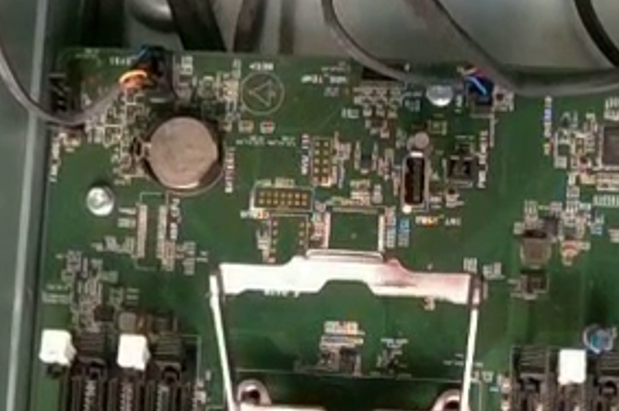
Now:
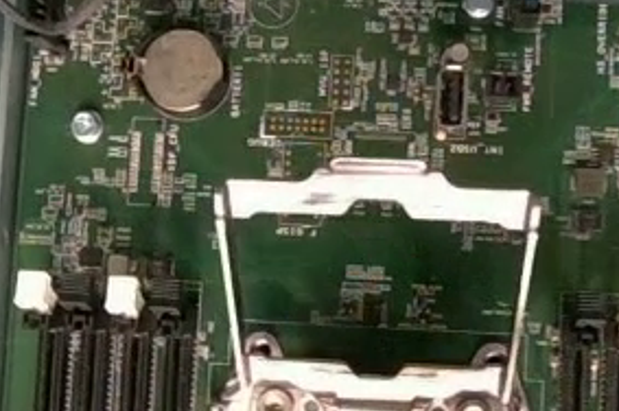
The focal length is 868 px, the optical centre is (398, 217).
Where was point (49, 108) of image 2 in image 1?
[67, 184]
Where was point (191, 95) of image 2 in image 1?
[190, 174]
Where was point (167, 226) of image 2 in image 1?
[170, 287]
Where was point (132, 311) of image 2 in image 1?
[140, 365]
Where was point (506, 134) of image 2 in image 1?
[463, 207]
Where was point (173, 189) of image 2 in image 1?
[175, 255]
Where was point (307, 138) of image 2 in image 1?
[291, 211]
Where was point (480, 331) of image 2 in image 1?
[440, 379]
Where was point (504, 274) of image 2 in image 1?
[460, 331]
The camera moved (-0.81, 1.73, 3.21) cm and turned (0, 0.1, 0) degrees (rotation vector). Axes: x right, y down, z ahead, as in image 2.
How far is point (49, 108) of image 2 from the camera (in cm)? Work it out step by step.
In image 1: (67, 184)
Lens distortion: small
Without the rotation = (67, 184) rotated by (0, -0.1, 0) degrees = (65, 184)
Parallax in y = 184 − 108 = 76 px
Pixels from centre = 184 − 217 = -33 px
Depth = (focal length × move down − pixels from centre × move ahead) / parallax = (868 × 1.73 − (-33) × 3.21) / 76 = (1501.64 − (-105.93)) / 76 = 1607.57 / 76 = 21.2 cm
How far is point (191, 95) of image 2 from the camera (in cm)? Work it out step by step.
In image 1: (190, 174)
Lens distortion: small
Without the rotation = (190, 174) rotated by (0, -0.1, 0) degrees = (188, 174)
Parallax in y = 174 − 95 = 79 px
Pixels from centre = 174 − 217 = -43 px
Depth = (focal length × move down − pixels from centre × move ahead) / parallax = (868 × 1.73 − (-43) × 3.21) / 79 = (1501.64 − (-138.03)) / 79 = 1639.67 / 79 = 20.8 cm
